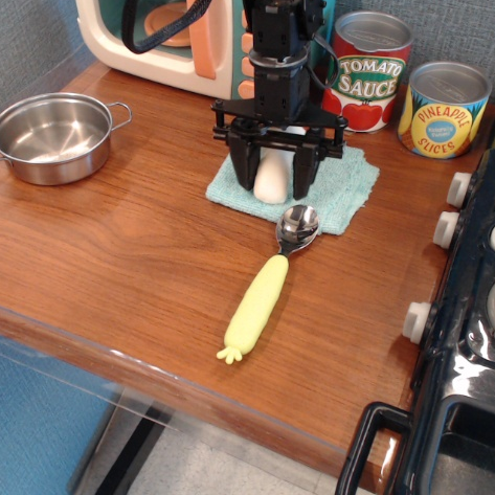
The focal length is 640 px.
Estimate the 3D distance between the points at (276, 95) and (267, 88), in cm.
0.8
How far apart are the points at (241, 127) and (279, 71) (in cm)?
6.5
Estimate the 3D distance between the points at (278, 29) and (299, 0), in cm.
2.4
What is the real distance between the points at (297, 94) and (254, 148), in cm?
6.2
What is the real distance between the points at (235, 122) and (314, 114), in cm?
5.9
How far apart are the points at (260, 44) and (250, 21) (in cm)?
1.8
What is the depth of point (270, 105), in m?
0.448
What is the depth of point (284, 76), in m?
0.430
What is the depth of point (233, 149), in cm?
47.9
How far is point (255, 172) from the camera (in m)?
0.511
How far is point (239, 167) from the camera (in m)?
0.490
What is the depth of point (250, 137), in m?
0.479
